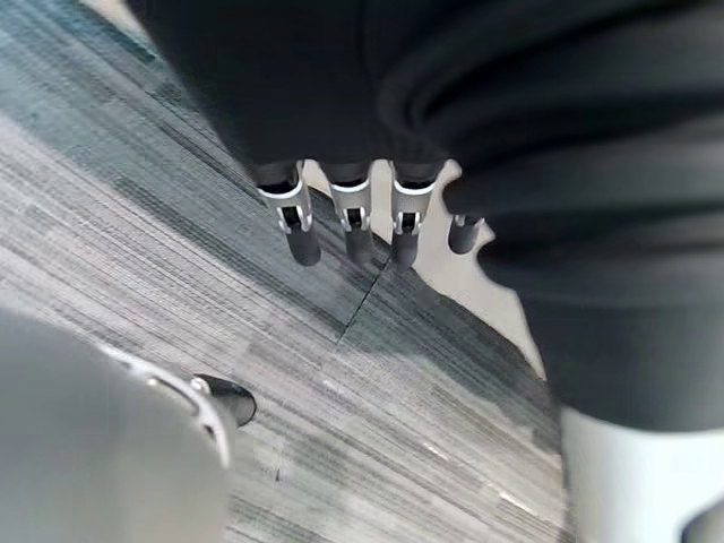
What's the depth to the surface at (x=528, y=303) (m)? A rough figure will do. Answer in a sentence.

In camera coordinates, the surface at (x=528, y=303) has a depth of 0.07 meters.

Which is closer to the camera if you compare the surface at (x=602, y=380) and the surface at (x=447, y=303)? Answer in a sentence.

Of the surface at (x=602, y=380) and the surface at (x=447, y=303), the one in front from the camera's view is the surface at (x=602, y=380).

whether the surface at (x=412, y=208) is farther from the viewer than the surface at (x=637, y=22)

Yes.

